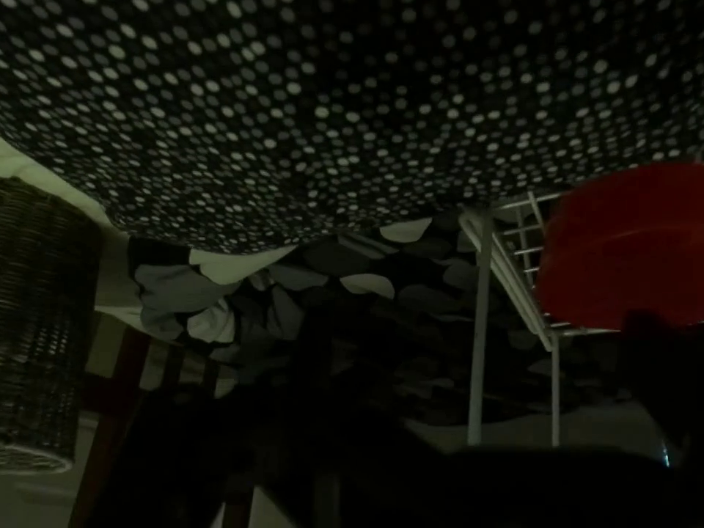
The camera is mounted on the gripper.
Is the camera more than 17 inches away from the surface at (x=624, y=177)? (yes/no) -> No
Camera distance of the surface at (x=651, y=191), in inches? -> About 8.9 inches.
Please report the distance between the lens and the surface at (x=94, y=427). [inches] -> I'd estimate 39.0 inches.
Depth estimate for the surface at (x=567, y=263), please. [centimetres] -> I'd say 26.8 centimetres.
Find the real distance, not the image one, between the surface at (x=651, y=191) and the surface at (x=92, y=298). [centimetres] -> approx 62.7 centimetres
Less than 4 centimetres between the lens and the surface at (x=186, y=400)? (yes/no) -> No
